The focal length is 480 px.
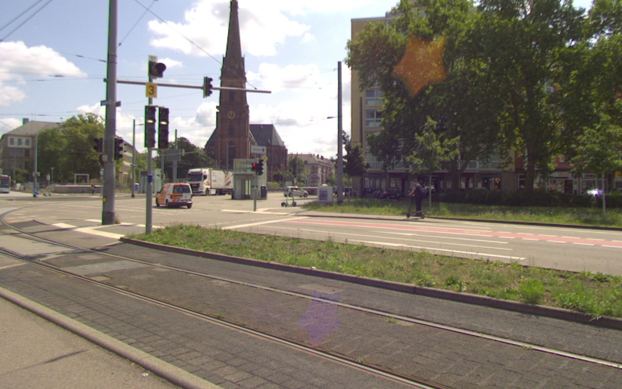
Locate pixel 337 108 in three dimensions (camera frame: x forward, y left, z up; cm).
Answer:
(3408, -189, 597)

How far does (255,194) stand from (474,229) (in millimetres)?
34622

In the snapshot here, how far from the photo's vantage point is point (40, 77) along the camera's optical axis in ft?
77.8

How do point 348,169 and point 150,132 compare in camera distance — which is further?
point 348,169

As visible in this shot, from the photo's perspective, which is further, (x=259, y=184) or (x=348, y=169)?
(x=259, y=184)

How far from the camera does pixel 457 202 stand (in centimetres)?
4375

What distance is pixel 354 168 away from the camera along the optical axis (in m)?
39.1

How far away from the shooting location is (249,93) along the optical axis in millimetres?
22984

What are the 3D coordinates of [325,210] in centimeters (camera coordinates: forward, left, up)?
(3280, -101, -104)

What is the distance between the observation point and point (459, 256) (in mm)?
10569

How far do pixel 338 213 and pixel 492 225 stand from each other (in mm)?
10887

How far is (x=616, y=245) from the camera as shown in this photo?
1330cm

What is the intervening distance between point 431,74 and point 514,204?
15.9 metres

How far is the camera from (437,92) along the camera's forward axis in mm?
37097

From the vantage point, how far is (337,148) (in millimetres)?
34262

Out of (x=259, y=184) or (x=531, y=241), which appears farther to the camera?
(x=259, y=184)

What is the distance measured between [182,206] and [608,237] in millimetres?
26006

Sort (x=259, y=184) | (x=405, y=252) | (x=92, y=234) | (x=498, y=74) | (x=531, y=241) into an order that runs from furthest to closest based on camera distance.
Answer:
(x=259, y=184) → (x=498, y=74) → (x=92, y=234) → (x=531, y=241) → (x=405, y=252)

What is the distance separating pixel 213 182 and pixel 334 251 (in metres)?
61.8

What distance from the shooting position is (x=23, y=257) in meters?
10.7

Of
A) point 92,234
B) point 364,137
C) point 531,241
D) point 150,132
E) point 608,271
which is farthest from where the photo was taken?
point 364,137

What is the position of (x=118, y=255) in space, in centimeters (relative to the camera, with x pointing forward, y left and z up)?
(1076, 429, -132)

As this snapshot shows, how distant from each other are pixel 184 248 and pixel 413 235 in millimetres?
8101
